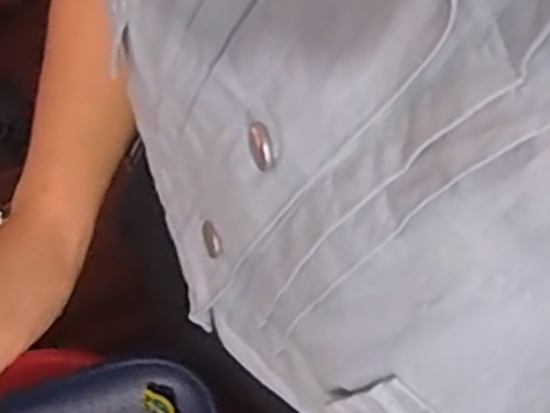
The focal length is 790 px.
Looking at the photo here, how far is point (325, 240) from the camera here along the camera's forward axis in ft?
0.75

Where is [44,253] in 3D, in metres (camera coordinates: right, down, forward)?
(-0.121, 0.025, 0.411)

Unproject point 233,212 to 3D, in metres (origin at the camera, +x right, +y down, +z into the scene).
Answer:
(-0.014, 0.002, 0.270)

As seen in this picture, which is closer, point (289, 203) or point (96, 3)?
point (289, 203)

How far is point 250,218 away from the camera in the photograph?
0.26m

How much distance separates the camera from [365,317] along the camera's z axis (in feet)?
0.75

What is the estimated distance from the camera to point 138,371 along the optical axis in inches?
19.34

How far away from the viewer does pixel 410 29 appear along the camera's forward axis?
195 millimetres

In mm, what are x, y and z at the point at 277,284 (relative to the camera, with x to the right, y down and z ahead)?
(1, 26, 263)

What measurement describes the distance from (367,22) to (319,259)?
0.230 ft

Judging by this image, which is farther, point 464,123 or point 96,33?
point 96,33

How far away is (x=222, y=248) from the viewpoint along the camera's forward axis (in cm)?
29.7

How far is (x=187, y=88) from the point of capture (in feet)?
0.85

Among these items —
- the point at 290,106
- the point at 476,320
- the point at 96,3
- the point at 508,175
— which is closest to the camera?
the point at 508,175

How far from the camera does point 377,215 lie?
213 mm

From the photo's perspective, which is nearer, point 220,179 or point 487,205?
point 487,205

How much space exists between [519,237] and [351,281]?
0.06 metres

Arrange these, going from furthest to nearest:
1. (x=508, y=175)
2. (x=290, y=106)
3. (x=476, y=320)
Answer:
(x=290, y=106), (x=476, y=320), (x=508, y=175)

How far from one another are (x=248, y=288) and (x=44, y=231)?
16.4 cm

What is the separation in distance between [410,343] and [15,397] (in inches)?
13.02

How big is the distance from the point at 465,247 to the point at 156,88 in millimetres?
133

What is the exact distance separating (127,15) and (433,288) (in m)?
0.14

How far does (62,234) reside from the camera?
0.42 metres
